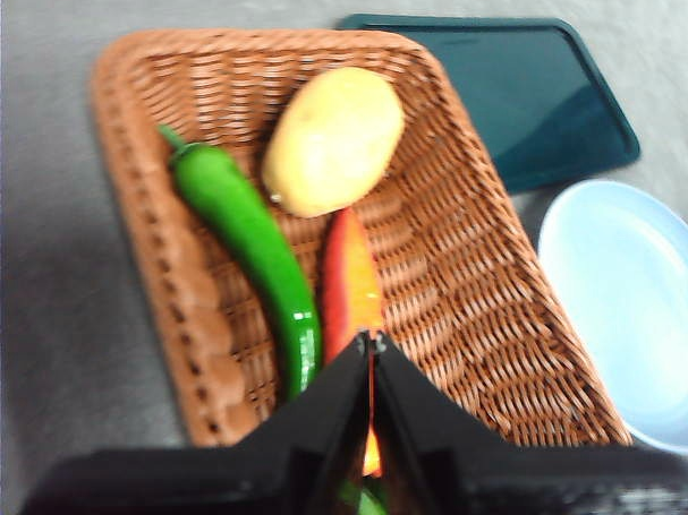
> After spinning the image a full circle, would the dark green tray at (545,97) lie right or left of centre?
Right.
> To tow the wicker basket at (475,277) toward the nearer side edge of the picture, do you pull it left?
No.
